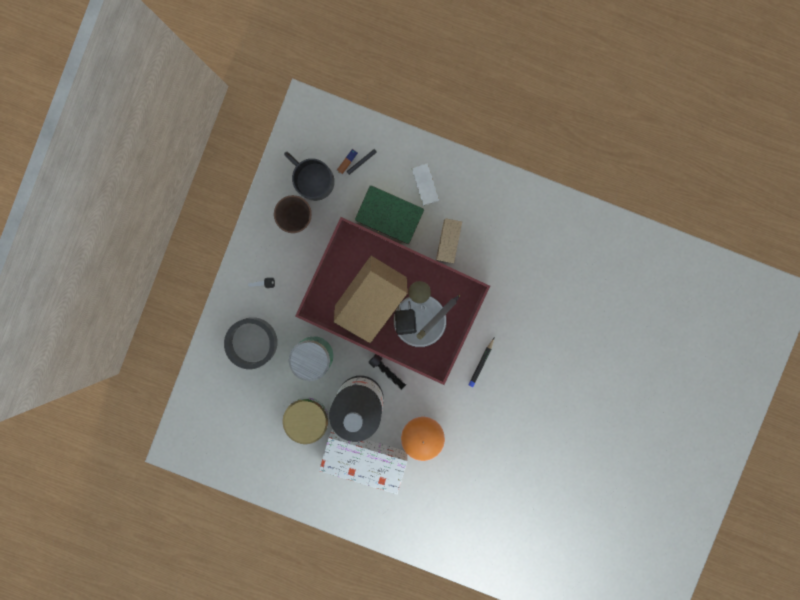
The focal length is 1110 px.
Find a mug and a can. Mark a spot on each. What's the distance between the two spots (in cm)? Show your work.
Mug: pixel (311, 178), depth ~ 207.6 cm
Can: pixel (311, 358), depth ~ 198.2 cm
Offset in the image plane ~ 33.3 cm
Depth offset = 207.6 - 198.2 = 9.4 cm
Straight-line distance = sqrt(offset in the image plane**2 + depth offset**2) = sqrt(33.3**2 + 9.4**2) = 34.6 cm
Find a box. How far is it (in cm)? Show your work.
Pixel: (370, 299)
Opposite edges: (348, 330), (392, 269)
Size in pixels = sqrt((392 - 348)**2 + (330 - 269)**2) = 75 px
Real size ~ 13.8 cm
Distance from the camera = focal length * real size / size in pixels = 1110 * 13.8 / 75 = 204.2 cm
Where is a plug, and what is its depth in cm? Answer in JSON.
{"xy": [405, 321], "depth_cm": 202.1}
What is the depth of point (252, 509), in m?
2.887
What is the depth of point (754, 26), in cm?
283.6
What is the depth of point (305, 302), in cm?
205.2
